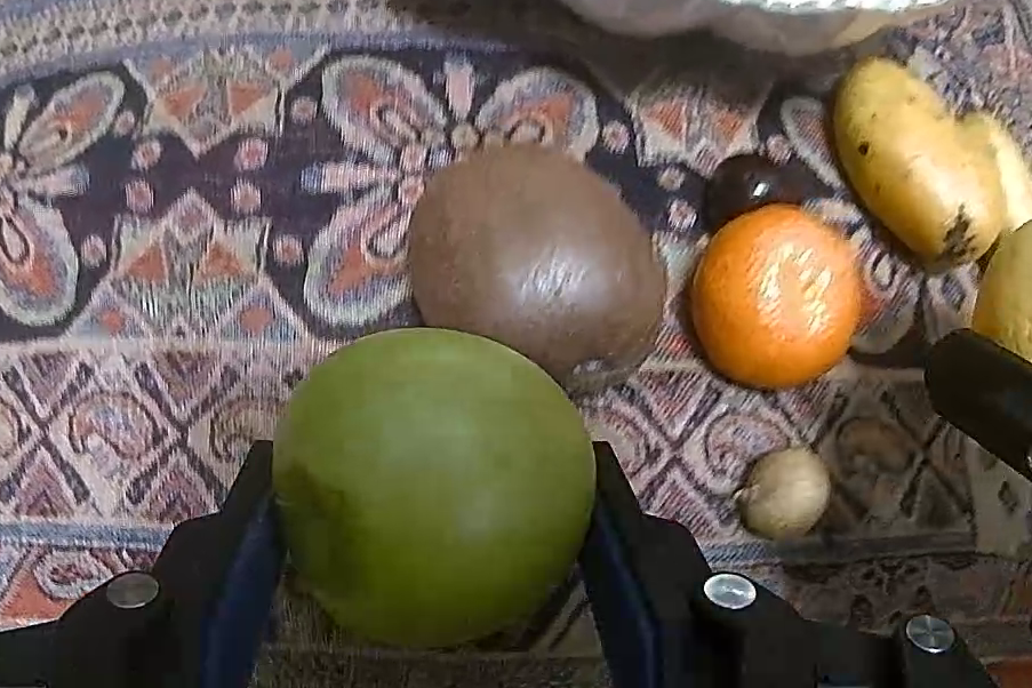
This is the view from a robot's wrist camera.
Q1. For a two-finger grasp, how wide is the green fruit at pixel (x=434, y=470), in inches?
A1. around 1.7 inches

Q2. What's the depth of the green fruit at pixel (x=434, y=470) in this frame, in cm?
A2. around 8.3 centimetres

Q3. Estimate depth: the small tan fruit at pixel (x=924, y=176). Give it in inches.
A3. around 6.6 inches

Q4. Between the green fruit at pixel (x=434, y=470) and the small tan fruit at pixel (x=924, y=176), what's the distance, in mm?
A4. around 175 millimetres

